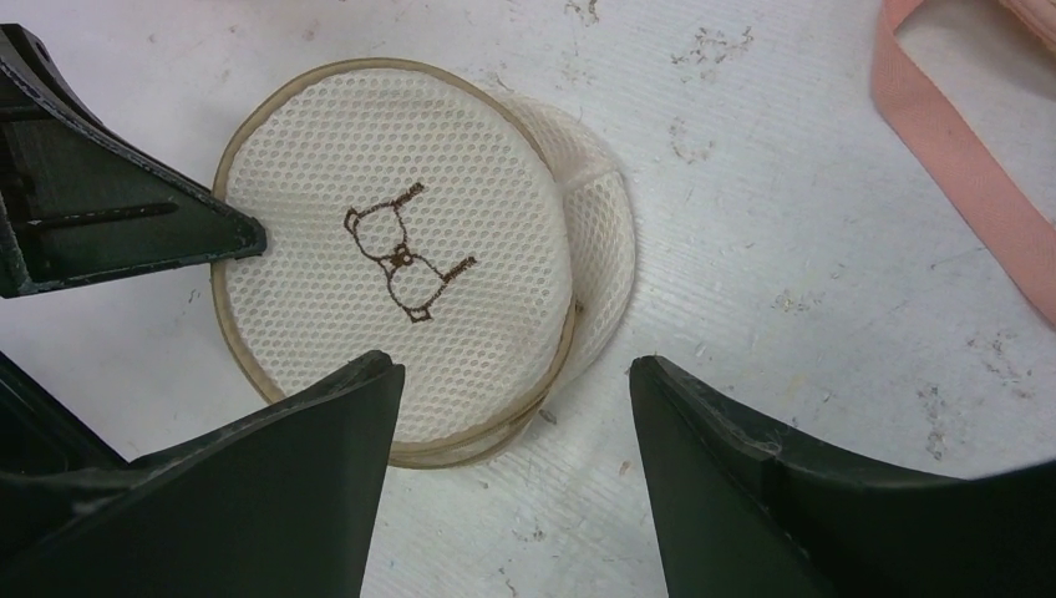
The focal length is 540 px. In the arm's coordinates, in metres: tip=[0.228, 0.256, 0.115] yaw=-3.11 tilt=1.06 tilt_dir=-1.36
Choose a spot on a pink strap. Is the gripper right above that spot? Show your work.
Pink strap: pixel (1006, 221)
Spot straight below the gripper: (589, 372)
Gap right in the picture ≈ 0.170 m
Gap up in the picture ≈ 0.057 m
Picture right, in the arm's axes = (cos(yaw), sin(yaw)) = (cos(-3.11), sin(-3.11)) = (-1.000, -0.032)
Picture up, in the arm's axes = (-sin(yaw), cos(yaw)) = (0.032, -1.000)
Move = gap right * picture right + gap up * picture up = 0.170 * (-1.000, -0.032) + 0.057 * (0.032, -1.000) = (-0.168, -0.062) m
New position = tip + move = (0.228, 0.256) + (-0.168, -0.062) = (0.060, 0.194) m
Distance to move = sqrt((-0.168)^2 + (-0.062)^2) = 0.179 m
Lined up (within 0.02 m)? 0.179 >= 0.02, so no
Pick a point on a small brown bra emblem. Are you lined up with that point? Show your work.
Small brown bra emblem: pixel (416, 283)
Spot straight below the gripper: (589, 372)
Gap right in the picture ≈ -0.061 m
Gap up in the picture ≈ 0.036 m
Picture right, in the arm's axes = (cos(yaw), sin(yaw)) = (cos(-3.11), sin(-3.11)) = (-1.000, -0.032)
Picture up, in the arm's axes = (-sin(yaw), cos(yaw)) = (0.032, -1.000)
Move = gap right * picture right + gap up * picture up = -0.061 * (-1.000, -0.032) + 0.036 * (0.032, -1.000) = (0.062, -0.034) m
New position = tip + move = (0.228, 0.256) + (0.062, -0.034) = (0.290, 0.222) m
Distance to move = sqrt(0.062^2 + (-0.034)^2) = 0.071 m
Lined up (within 0.02 m)? 0.071 >= 0.02, so no
